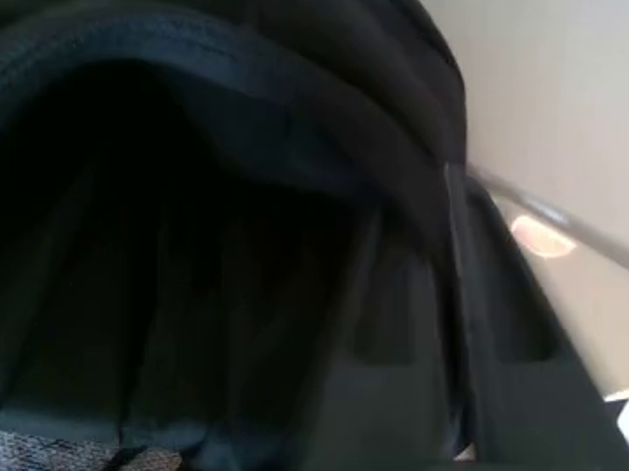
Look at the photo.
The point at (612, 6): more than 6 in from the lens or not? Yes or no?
Yes.
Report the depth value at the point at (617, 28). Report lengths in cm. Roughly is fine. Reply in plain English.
Measured from the camera, the point at (617, 28) is 24 cm away.
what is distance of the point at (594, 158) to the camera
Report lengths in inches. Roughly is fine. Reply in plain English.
The point at (594, 158) is at a depth of 9 in.
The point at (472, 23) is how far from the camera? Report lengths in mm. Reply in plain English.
The range from the camera to the point at (472, 23) is 310 mm.
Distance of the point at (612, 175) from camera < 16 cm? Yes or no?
No.
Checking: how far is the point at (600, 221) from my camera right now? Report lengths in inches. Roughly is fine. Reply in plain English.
The camera sees the point at (600, 221) at a depth of 8 in.
